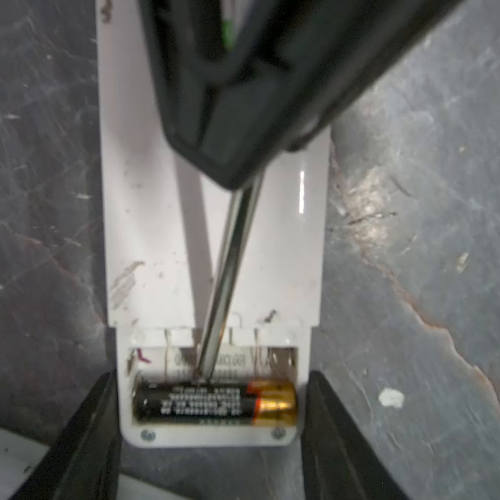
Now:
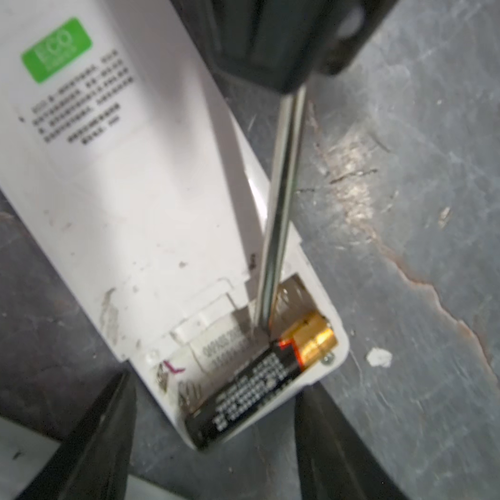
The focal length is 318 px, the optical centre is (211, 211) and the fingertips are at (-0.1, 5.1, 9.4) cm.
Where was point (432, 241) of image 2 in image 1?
[449, 285]
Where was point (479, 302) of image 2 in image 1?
[495, 349]
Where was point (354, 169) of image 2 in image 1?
[373, 212]
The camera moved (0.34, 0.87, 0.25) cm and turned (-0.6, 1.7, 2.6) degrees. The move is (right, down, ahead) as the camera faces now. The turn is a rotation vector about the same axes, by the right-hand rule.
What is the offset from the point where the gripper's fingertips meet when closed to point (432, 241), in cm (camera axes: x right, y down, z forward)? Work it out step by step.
Match in image 1: (449, 285)
Lens distortion: small
Without the rotation = (449, 285) rotated by (0.6, -1.7, -2.6) degrees = (437, 270)
Shift in y = 270 - 241 = 29 px
Pixels from centre = 270 - 211 = 59 px
Depth = (focal length * move down - pixels from centre * move ahead) / shift = (318 * 0.87 - 59 * 0.25) / 29 = (276.66 - 14.75) / 29 = 261.91 / 29 = 9.0 cm
Right of the camera = (x - centre x) * depth / focal length = (432 - 211) * 9.0 / 318 = 6.3 cm
Down from the camera = (y - centre y) * depth / focal length = (241 - 211) * 9.0 / 318 = 0.8 cm
From the fingertips = (right, down, depth) - fingertips = (6.3, 0.8, 9.0) - (-0.1, 5.1, 9.4) = (6.4, -4.3, -0.4) cm
Between the fingers? no
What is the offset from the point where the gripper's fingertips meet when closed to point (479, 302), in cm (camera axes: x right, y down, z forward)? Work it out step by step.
Match in image 1: (495, 349)
Lens distortion: small, but non-square pixels can throw off triangulation
Estimated depth: about 10.1 cm
Right of the camera: about 8.5 cm
Down from the camera: about 2.7 cm
From the fingertips = (right, down, depth) - fingertips = (8.5, 2.7, 10.1) - (-0.1, 5.1, 9.4) = (8.6, -2.4, 0.7) cm
Between the fingers? no
